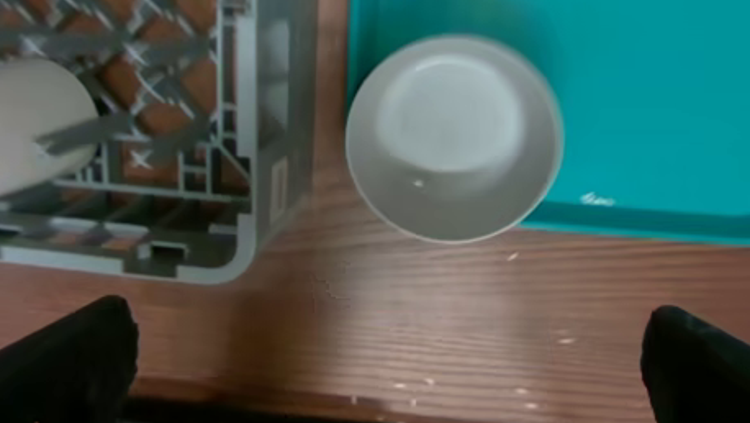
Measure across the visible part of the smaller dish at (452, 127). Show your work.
Physical size: about 12.1 cm
Opposite edges: (346, 139), (562, 139)
Size in the image = 562 - 346 = 216 px
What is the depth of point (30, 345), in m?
0.072
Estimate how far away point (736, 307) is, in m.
0.363
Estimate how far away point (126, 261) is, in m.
0.274
